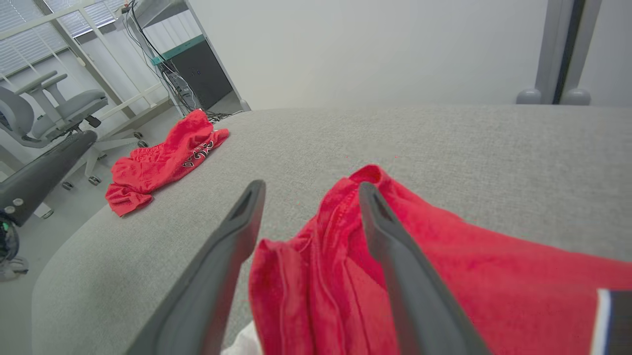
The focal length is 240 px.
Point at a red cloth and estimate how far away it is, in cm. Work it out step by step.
Location: (156, 165)
Edges: (108, 201), (210, 123)
Size in the image = √((210 − 108)² + (201 − 123)²) = 128 px
Physical size ≈ 22.1 cm
Distance from the camera = focal length × physical size ÷ size in the image = 240 × 22.1 ÷ 128 = 41.4 cm
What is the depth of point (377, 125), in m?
0.308
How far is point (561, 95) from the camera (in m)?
0.437
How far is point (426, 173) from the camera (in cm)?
20.8
